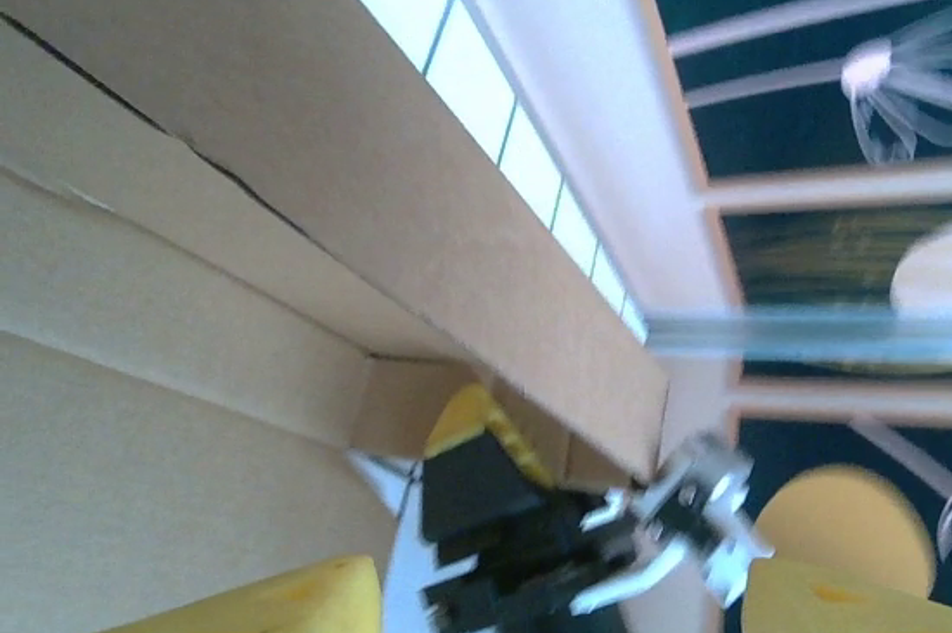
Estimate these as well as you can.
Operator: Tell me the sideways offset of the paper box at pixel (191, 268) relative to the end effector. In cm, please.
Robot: Left by 14.7 cm
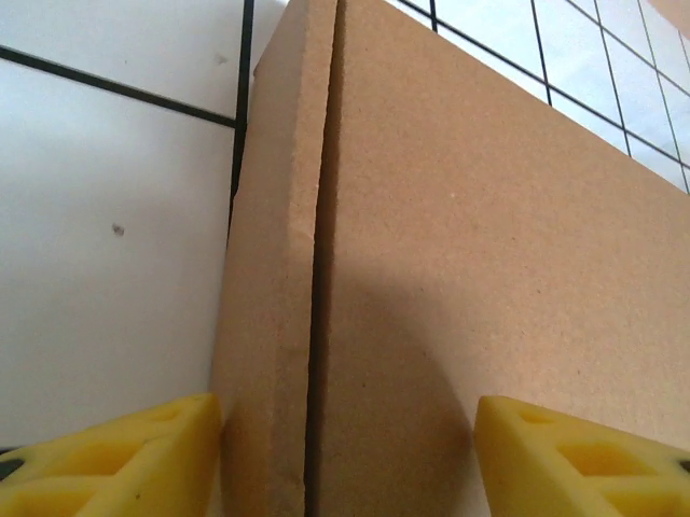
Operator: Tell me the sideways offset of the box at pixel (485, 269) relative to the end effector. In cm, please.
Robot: Right by 3.8 cm
